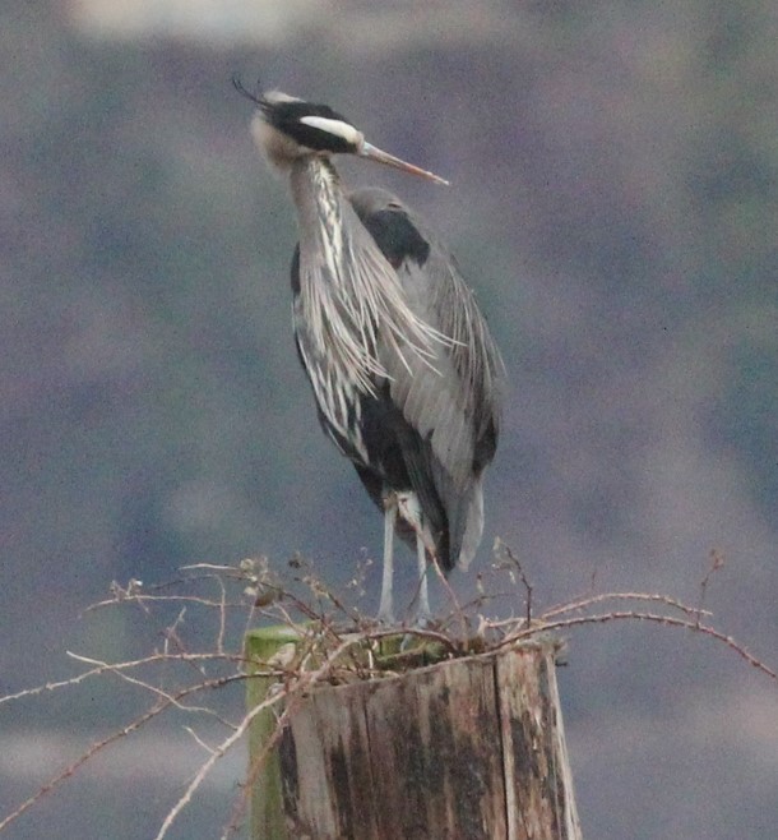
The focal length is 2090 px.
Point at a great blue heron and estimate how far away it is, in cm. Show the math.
Pixel: (385, 342)
Edge pixels: (309, 105), (462, 564)
Apparent span = sqrt((462 - 309)^2 + (564 - 105)^2) = 484 px
True span ≈ 71.9 cm
Distance from the camera = focal length * true span / apparent span = 2090 * 71.9 / 484 = 310.5 cm
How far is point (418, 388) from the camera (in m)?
3.09
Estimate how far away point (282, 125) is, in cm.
300.9
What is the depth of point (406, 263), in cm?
309.5
